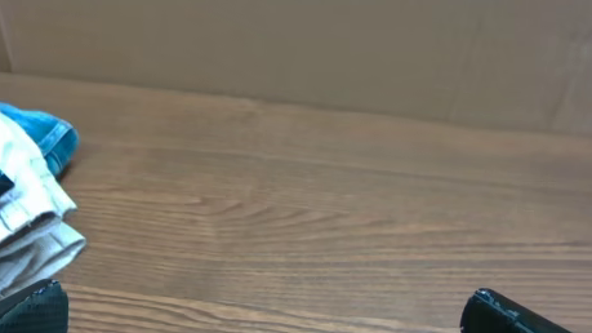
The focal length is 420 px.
Input: Which is nearest the camera out of the spot at (582, 23) and the spot at (524, 258)?
A) the spot at (524, 258)
B) the spot at (582, 23)
Output: A)
Input: From this vantage point, how far off is the spot at (183, 16)?
A) 1.061 m
B) 2.022 m
C) 0.557 m
Output: C)
Input: How far is the spot at (412, 283) from where the picture was taken?
A) 0.341 m
B) 0.601 m
Output: A)
Input: What depth does the camera see the spot at (462, 176) at?
A) 0.227 m
B) 0.498 m
C) 1.093 m
Output: B)
